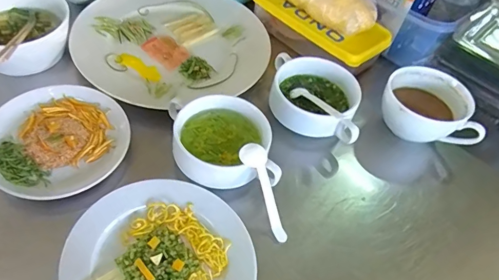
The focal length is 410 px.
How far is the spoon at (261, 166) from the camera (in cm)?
41.1
